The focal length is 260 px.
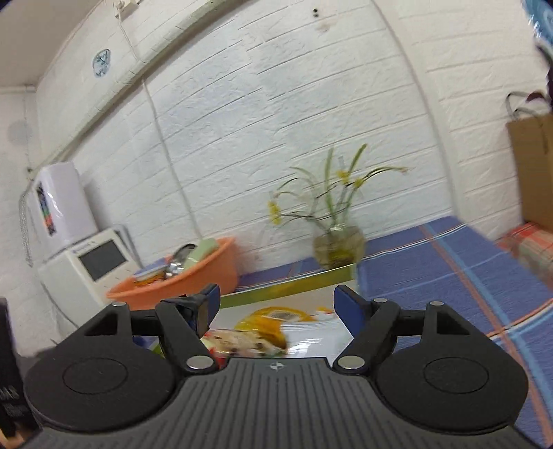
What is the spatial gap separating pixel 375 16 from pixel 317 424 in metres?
0.67

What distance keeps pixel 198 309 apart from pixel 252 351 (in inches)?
5.54

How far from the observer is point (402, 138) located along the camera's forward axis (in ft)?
1.58

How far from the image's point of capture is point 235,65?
1.715 ft

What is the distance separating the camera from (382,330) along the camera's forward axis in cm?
7.0

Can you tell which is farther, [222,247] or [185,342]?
[222,247]

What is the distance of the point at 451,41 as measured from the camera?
0.37 m

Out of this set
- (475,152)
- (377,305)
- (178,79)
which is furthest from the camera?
(178,79)

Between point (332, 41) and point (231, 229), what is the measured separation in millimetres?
516

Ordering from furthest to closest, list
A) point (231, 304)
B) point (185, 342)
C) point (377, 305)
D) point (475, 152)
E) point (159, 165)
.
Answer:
point (159, 165)
point (475, 152)
point (231, 304)
point (377, 305)
point (185, 342)

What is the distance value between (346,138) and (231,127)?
264 mm

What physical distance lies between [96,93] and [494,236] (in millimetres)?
1262

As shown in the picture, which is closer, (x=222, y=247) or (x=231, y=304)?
(x=231, y=304)

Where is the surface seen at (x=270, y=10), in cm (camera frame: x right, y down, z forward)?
(-2.0, -51.5, 45.9)

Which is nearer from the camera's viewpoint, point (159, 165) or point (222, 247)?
point (222, 247)

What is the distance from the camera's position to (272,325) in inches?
11.61

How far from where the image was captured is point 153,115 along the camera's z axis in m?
0.61

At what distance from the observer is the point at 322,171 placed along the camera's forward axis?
54.8 cm

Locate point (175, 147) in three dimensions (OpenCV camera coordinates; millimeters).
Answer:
(-272, -207, 621)

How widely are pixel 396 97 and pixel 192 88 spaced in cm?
48.7

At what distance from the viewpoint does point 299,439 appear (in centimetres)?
3.4

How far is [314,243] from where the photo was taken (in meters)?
0.50

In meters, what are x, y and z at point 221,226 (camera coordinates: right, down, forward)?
(-0.146, 0.003, 0.651)
